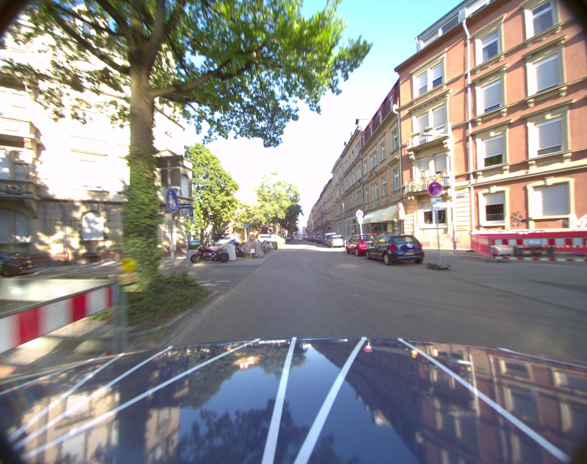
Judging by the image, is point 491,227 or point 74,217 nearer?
point 491,227

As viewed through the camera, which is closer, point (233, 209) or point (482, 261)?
point (482, 261)

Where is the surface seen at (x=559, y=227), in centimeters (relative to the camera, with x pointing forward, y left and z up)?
(1094, -1405, 36)

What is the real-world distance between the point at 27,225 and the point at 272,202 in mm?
31835

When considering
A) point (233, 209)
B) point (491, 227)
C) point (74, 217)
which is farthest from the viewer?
point (233, 209)

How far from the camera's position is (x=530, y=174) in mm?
11651

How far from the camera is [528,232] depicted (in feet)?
38.8

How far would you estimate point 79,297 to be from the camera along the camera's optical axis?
98.3 inches

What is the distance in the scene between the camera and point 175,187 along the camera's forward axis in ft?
16.5

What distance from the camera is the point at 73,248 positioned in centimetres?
1432

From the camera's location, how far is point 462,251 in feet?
45.9

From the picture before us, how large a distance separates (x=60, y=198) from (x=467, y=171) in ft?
90.4

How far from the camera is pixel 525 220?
11.9m

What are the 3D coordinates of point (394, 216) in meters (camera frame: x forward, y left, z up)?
(18.17, -8.82, 1.56)

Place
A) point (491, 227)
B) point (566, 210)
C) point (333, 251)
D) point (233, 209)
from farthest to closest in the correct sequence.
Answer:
point (233, 209) > point (333, 251) > point (491, 227) > point (566, 210)

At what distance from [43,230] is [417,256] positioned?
72.4 feet

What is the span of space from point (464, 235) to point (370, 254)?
307 inches

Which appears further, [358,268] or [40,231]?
[40,231]

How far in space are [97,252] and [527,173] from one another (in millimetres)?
28311

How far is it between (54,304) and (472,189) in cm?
1893

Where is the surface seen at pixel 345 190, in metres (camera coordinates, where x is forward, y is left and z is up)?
(37.84, -9.39, 7.97)

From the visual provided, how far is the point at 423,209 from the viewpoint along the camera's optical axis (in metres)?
16.4

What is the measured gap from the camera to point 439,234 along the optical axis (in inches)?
605
